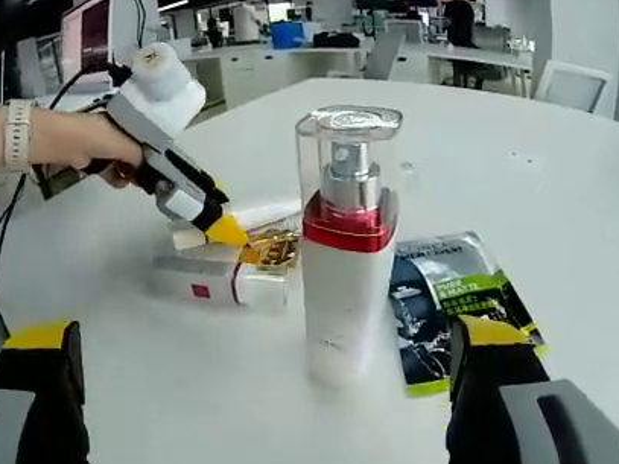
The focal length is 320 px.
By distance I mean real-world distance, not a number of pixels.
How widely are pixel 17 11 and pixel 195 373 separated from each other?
3.303 ft

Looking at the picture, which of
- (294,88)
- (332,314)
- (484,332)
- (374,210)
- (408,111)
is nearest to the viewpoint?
(484,332)

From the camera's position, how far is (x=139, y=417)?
0.169 meters

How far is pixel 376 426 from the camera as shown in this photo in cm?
17.1

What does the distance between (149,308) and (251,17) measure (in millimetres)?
4916

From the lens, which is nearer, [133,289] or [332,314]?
[332,314]

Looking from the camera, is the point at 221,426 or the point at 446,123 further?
the point at 446,123

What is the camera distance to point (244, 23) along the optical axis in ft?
12.981

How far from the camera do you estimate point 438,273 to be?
269mm

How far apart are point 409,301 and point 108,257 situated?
12.18 inches

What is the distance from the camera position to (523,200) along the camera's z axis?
0.357 meters

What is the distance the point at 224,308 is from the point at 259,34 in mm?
4851

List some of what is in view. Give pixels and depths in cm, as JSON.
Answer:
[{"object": "tall white pump bottle", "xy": [347, 256], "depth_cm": 12.9}]

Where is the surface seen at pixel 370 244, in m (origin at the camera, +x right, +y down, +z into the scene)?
(0.024, 0.005, 0.124)

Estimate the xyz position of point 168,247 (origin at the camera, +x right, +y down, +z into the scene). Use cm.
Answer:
(-15.2, 2.0, 32.6)

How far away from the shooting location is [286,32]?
94.36 inches

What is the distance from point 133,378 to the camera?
19.5 centimetres

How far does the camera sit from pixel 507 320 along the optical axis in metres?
0.218
